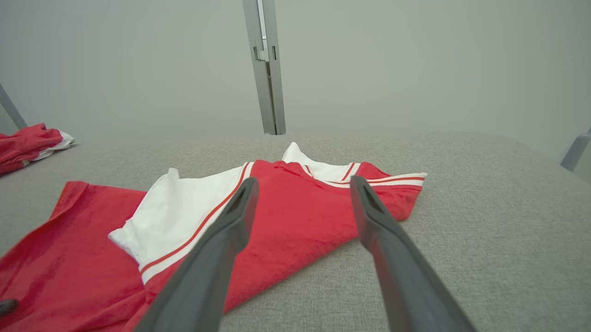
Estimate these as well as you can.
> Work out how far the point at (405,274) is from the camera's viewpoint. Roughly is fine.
62 millimetres
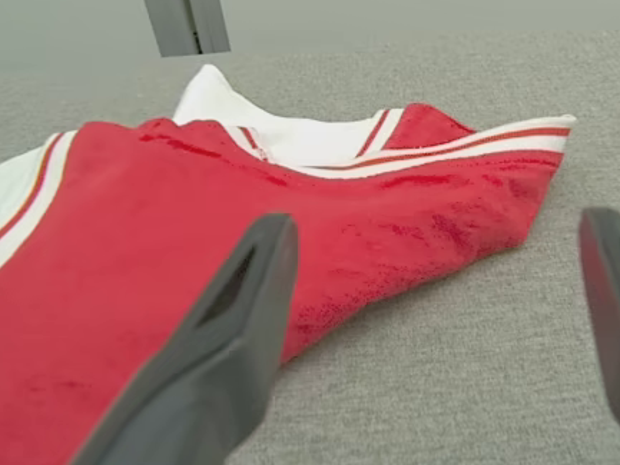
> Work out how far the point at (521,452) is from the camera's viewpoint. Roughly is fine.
201 millimetres
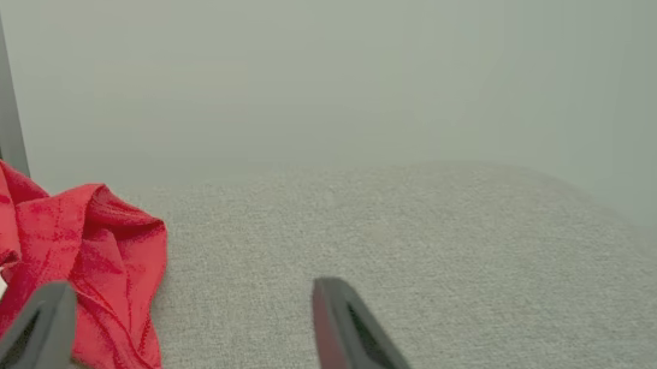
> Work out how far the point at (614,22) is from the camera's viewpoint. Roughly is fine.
844 millimetres
